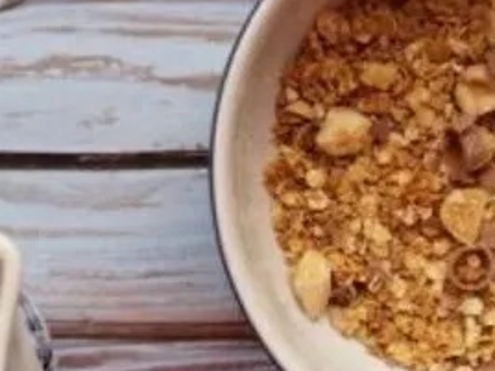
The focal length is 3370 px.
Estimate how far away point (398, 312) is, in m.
0.771
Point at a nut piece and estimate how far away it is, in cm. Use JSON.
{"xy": [313, 283], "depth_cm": 76.8}
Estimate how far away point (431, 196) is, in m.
0.771
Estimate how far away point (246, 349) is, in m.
0.788
